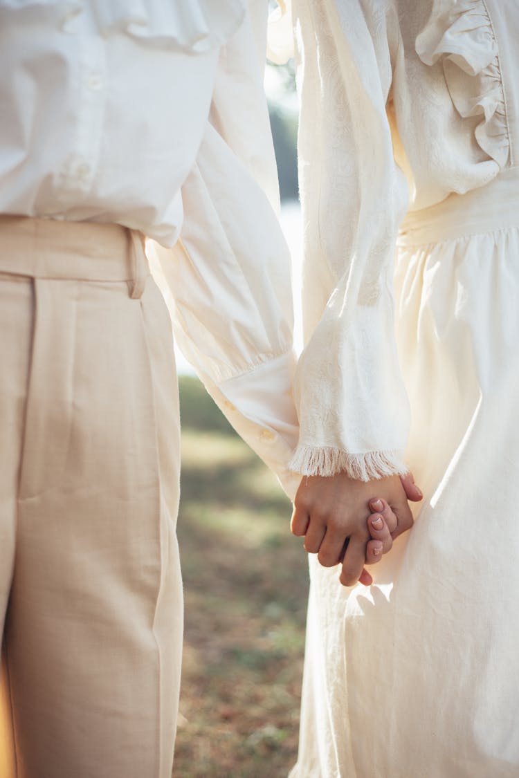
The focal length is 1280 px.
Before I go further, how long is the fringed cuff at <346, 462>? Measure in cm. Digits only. 12
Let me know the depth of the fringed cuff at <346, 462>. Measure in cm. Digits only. 135
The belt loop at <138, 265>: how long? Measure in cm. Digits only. 7
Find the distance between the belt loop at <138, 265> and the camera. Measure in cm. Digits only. 124
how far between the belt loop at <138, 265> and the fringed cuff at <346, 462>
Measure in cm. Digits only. 31
